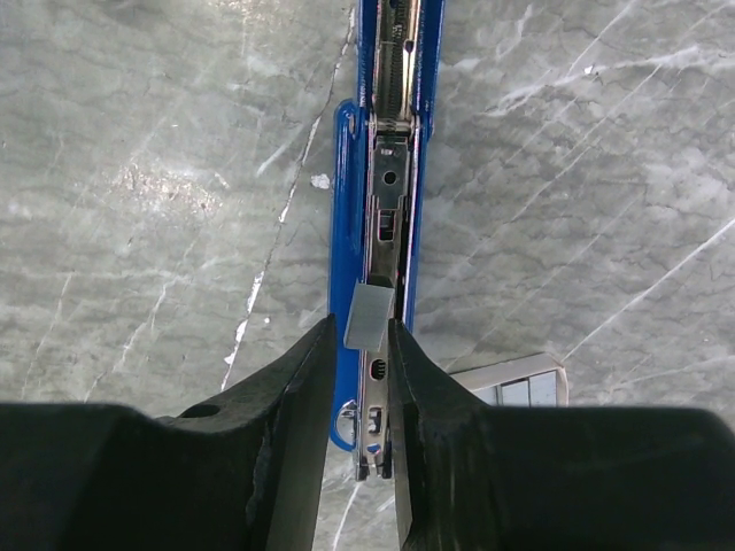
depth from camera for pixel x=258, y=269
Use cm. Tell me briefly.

Depth: 17.6 centimeters.

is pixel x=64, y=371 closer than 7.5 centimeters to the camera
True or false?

False

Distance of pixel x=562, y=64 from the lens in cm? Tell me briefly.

Somewhere near 16.1 centimeters.

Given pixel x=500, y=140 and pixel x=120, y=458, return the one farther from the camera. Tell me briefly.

Pixel x=500, y=140 is further away.

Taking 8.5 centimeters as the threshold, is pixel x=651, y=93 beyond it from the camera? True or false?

True

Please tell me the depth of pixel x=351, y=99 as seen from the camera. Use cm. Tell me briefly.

It's about 15.6 centimeters away.

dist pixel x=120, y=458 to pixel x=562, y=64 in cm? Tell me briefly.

Approximately 17.7 centimeters.

